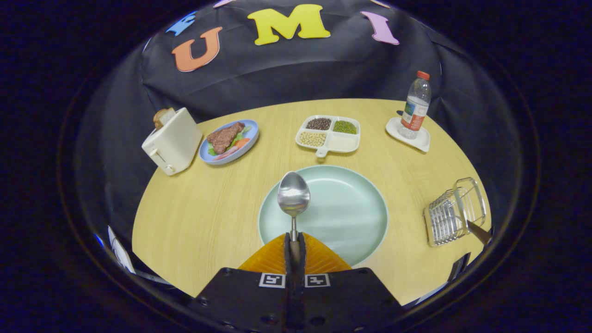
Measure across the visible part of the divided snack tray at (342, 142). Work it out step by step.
Real span ≈ 16.1 cm
Opposite edges: (296, 134), (360, 139)
Apparent span = √((360 − 296)² + (139 − 134)²) = 64 px
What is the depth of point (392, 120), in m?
0.389
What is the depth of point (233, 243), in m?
0.202
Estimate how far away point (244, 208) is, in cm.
25.2
